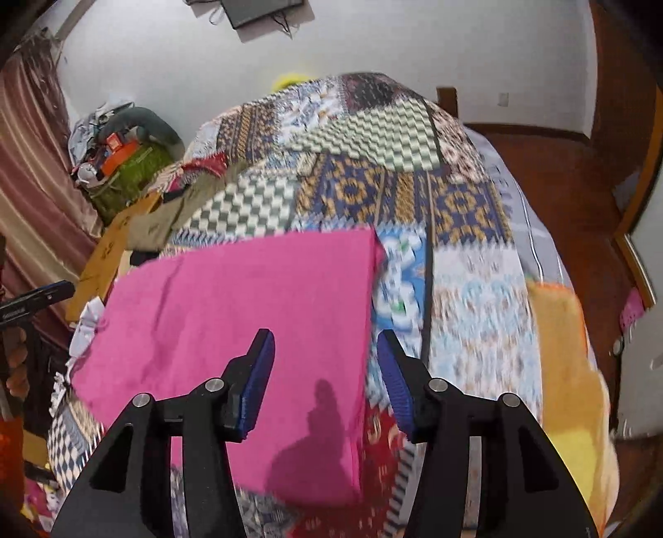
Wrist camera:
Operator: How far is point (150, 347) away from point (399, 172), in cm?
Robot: Straight line: 39.9 centimeters.
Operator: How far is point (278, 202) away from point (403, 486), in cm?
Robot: Straight line: 34.9 centimeters.
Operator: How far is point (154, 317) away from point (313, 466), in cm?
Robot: Straight line: 20.6 centimeters.
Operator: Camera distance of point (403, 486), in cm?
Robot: Somewhere near 13.4 centimeters.
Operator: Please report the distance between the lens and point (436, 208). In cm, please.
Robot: Around 30.4 centimeters.
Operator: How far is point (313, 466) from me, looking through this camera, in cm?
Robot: The depth is 13.1 centimeters.
